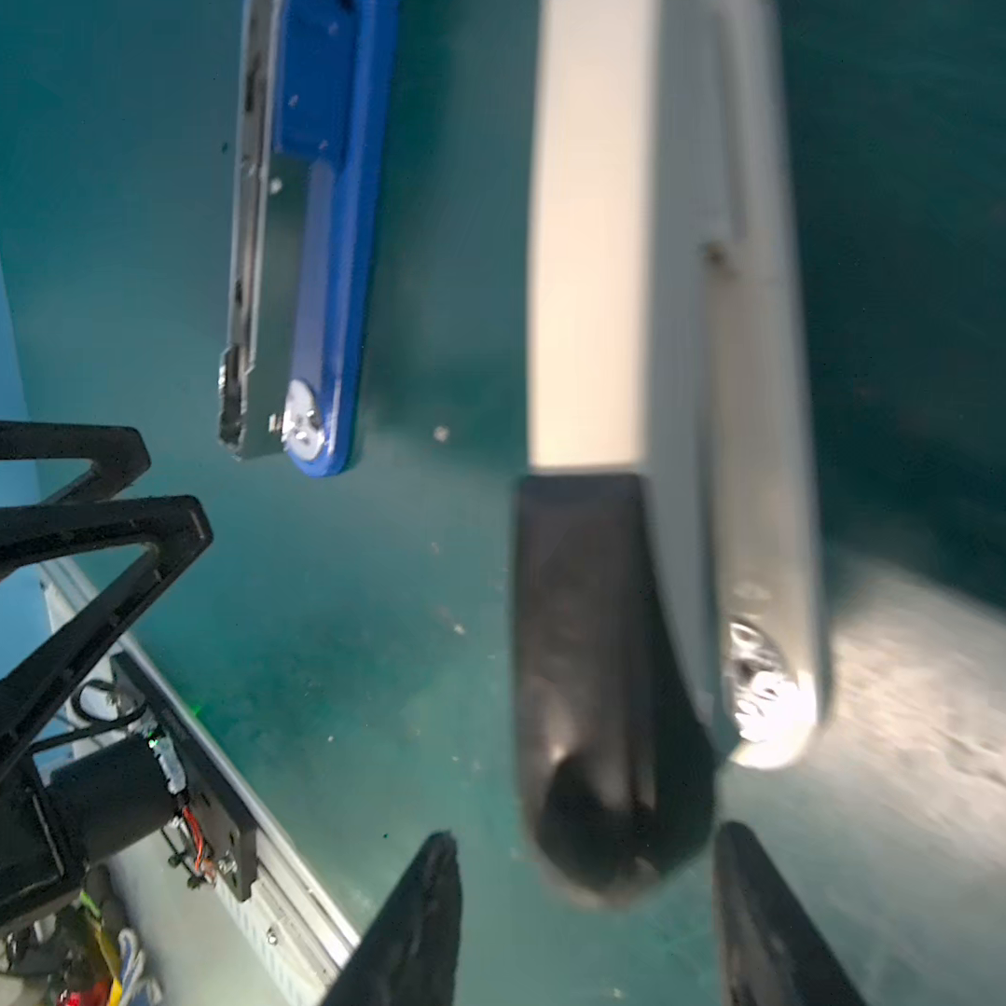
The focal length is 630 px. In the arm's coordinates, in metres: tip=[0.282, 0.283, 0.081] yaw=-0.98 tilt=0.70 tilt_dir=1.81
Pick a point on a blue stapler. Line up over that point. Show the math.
Blue stapler: at (318, 46)
Where the gripper would land: (567, 863)
Error right in the picture ≈ -0.127 m
Error up in the picture ≈ 0.145 m
Picture right, in the arm's axes = (cos(yaw), sin(yaw)) = (cos(-0.98), sin(-0.98)) = (0.557, -0.830)
Picture up, in the arm's axes = (-sin(yaw), cos(yaw)) = (0.830, 0.557)
Move = error right * picture right + error up * picture up = -0.127 * (0.557, -0.830) + 0.145 * (0.830, 0.557) = (0.050, 0.186) m
New position = tip + move = (0.282, 0.283) + (0.050, 0.186) = (0.332, 0.469) m
Distance to move = sqrt(0.050^2 + 0.186^2) = 0.193 m
Lined up before moving (within 0.02 m)? 0.193 >= 0.02, so no
